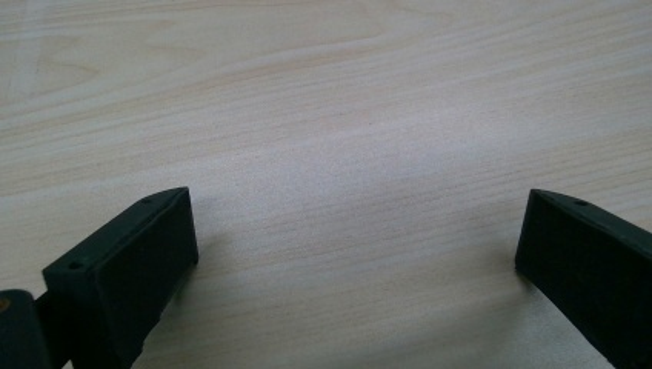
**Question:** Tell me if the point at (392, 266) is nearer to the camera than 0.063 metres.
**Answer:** no

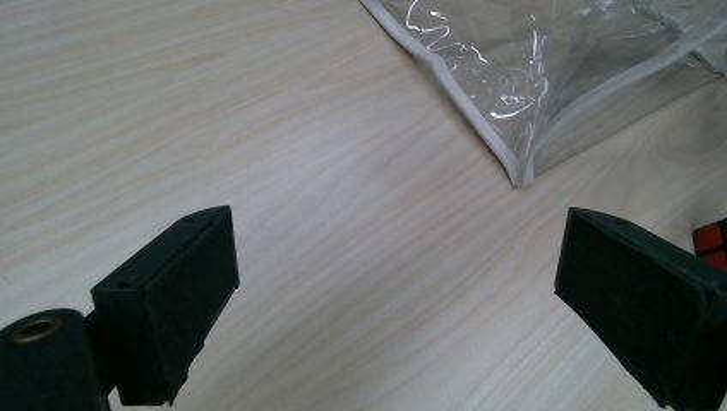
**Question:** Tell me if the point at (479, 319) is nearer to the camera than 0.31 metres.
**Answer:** yes

